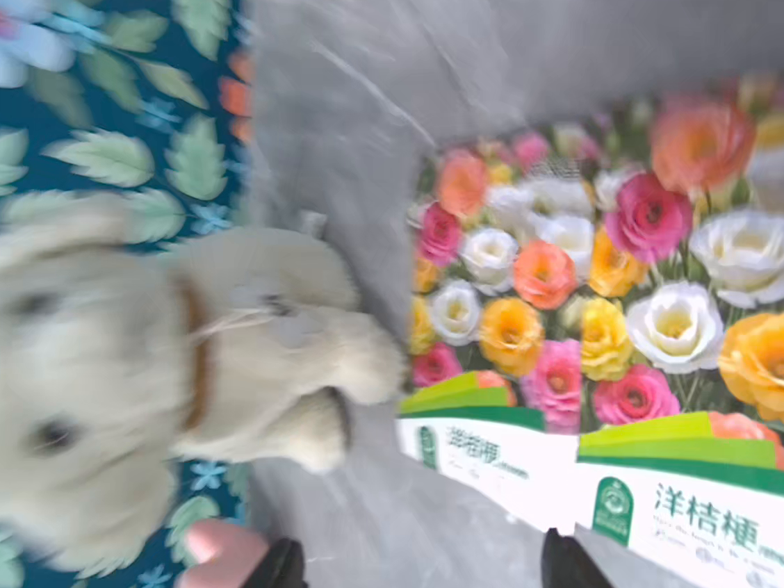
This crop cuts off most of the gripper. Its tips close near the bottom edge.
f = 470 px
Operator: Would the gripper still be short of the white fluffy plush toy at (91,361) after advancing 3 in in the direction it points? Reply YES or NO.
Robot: YES
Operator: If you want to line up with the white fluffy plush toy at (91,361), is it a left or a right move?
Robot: left
